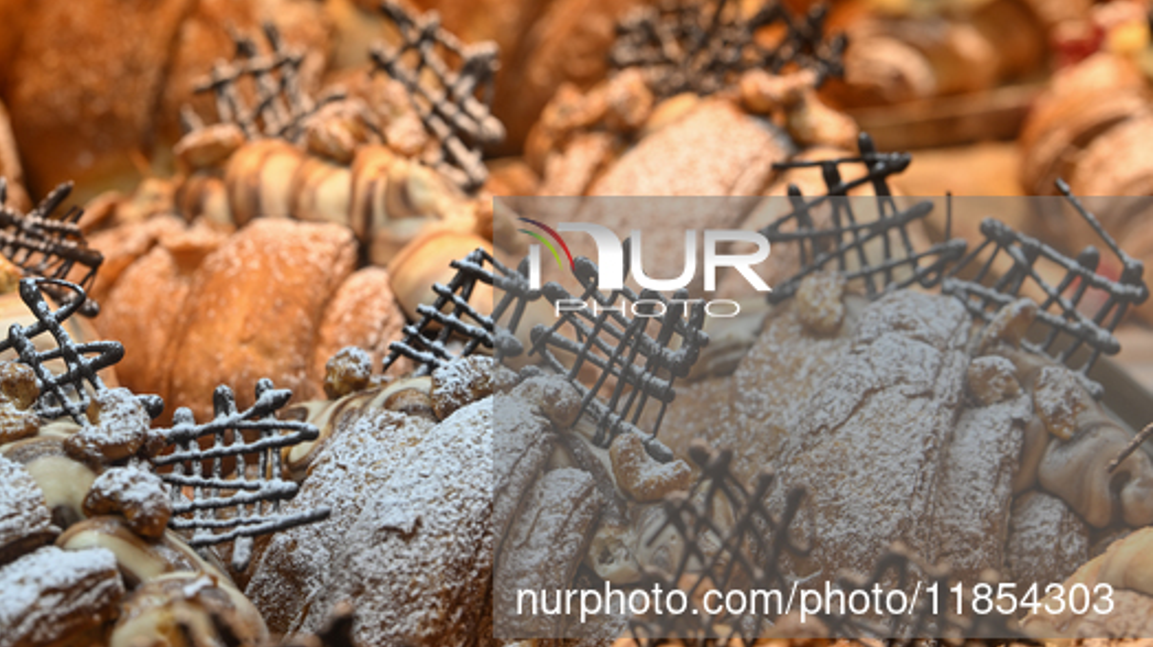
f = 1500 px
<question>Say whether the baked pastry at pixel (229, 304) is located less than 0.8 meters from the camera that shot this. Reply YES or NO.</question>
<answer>YES</answer>
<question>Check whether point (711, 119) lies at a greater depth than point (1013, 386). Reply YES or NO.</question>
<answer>YES</answer>
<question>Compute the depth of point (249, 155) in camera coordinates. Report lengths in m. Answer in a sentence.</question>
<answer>That's 0.487 meters.</answer>
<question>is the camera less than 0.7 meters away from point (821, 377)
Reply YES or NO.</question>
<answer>YES</answer>
